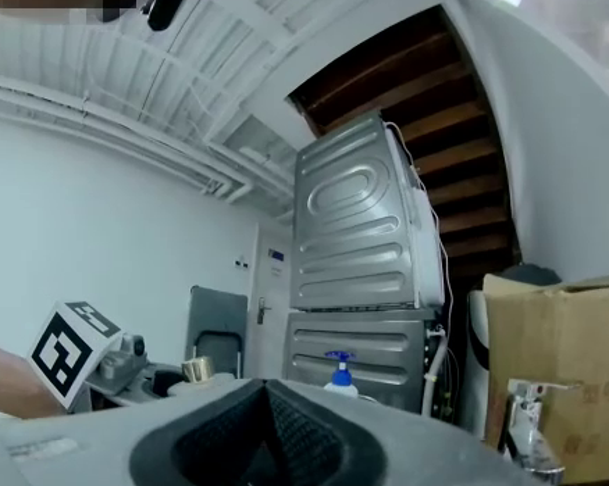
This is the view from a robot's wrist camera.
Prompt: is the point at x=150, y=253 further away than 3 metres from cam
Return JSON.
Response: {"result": false}

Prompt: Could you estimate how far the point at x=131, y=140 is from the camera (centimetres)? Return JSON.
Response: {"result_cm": 142.8}

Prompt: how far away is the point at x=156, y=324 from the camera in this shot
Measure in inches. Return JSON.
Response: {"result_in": 58.6}

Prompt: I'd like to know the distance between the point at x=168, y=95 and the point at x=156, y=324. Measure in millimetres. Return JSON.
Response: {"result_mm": 2082}

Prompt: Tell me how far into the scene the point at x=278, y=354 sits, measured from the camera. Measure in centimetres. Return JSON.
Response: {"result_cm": 248.2}

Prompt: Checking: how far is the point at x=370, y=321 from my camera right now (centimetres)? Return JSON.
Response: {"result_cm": 61.1}

